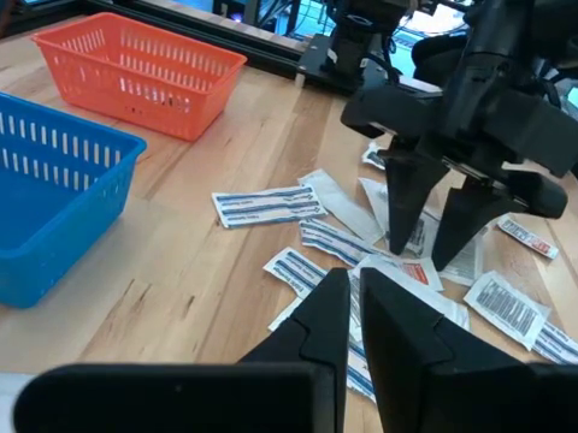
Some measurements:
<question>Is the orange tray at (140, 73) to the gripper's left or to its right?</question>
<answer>Left</answer>
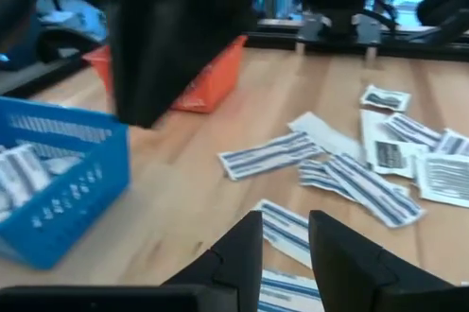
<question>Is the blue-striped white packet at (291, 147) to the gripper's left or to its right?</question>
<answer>Right</answer>
